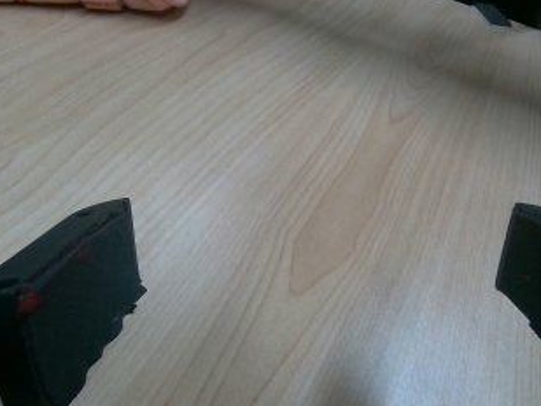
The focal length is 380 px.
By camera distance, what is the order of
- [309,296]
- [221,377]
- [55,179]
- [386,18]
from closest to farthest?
[221,377] < [309,296] < [55,179] < [386,18]

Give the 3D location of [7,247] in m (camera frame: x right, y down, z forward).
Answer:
(-0.092, 0.016, 0.136)

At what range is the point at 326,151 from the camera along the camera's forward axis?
0.633ft

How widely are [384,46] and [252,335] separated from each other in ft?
0.792

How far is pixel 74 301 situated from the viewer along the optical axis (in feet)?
0.224

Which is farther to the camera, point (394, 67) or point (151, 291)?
point (394, 67)

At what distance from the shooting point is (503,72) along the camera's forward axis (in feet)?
0.921

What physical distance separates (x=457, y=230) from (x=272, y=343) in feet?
0.330

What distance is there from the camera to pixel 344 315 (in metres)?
0.135

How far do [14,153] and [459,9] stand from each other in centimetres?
38.3

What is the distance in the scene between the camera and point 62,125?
181 mm

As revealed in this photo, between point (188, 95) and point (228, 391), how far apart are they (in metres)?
0.153

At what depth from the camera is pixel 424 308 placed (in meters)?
0.140

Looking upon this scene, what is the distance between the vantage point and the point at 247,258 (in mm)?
146

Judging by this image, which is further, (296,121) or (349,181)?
(296,121)

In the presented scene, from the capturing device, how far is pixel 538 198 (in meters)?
0.190

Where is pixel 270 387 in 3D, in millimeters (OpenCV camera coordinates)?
(0, 57, 116)

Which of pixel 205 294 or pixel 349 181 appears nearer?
pixel 205 294

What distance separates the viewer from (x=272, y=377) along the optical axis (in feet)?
0.388

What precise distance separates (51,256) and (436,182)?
173 mm

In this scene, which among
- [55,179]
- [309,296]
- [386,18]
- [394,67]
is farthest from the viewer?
[386,18]

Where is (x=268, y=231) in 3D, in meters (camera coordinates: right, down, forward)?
(-0.001, 0.012, 0.155)

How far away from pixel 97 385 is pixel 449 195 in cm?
16.6
